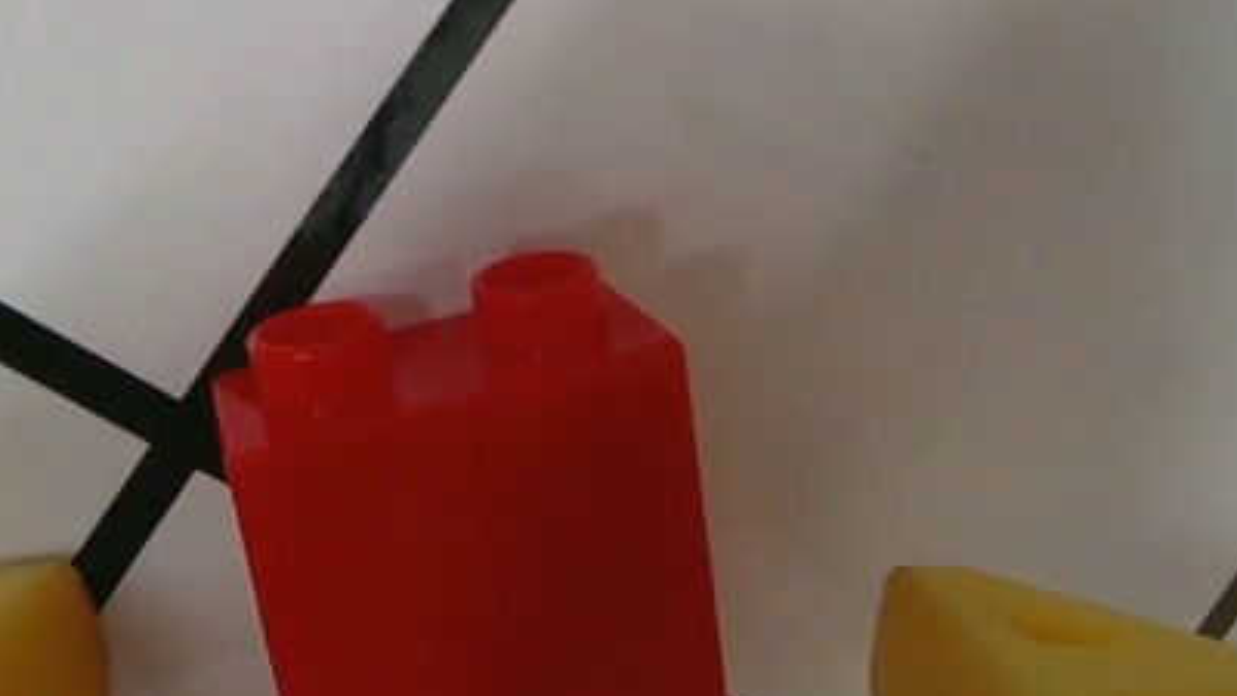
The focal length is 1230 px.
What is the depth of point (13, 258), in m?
0.085
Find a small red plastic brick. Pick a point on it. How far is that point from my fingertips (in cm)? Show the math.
Where the fingertips would meet: at (479, 622), depth ~ 9.4 cm
Small red plastic brick: at (471, 487), depth ~ 8.0 cm
Ahead = object depth - fingertip depth = 8.0 - 9.4 = -1.4 cm
Right of the fingertips ~ -0.1 cm
Down from the fingertips ~ -1.4 cm
Straight-line distance = sqrt(ahead**2 + right**2 + down**2) = sqrt((-1.4)**2 + (-0.1)**2 + (-1.4)**2) = 2.0 cm
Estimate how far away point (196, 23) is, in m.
0.085
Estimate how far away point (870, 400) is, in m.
0.106
